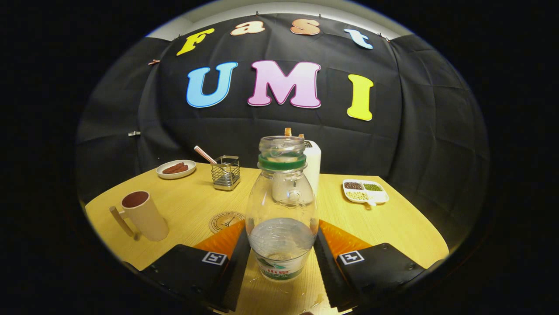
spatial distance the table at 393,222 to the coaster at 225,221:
385 millimetres
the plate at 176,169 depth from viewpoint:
543 millimetres
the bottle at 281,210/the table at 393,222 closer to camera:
the bottle
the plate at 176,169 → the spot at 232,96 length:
493 millimetres
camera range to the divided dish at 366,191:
383 millimetres
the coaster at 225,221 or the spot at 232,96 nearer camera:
the coaster at 225,221
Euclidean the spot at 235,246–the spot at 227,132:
691 millimetres
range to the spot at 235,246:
85 millimetres
